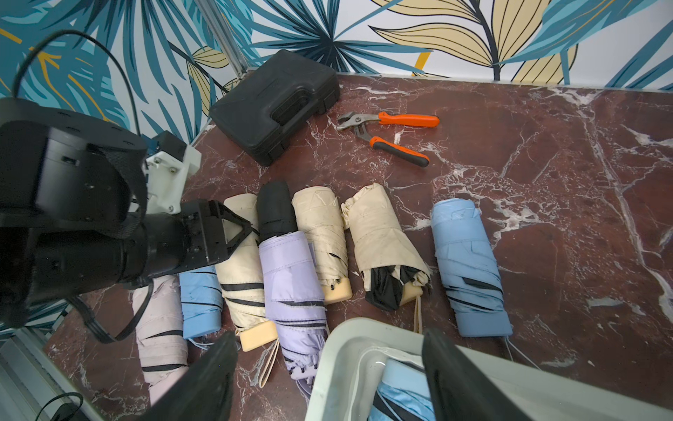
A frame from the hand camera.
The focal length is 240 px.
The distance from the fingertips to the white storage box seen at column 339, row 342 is ten centimetres.
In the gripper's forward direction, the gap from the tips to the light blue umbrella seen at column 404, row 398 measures seven centimetres.
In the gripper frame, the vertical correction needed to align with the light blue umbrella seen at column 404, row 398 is eighteen centimetres down.
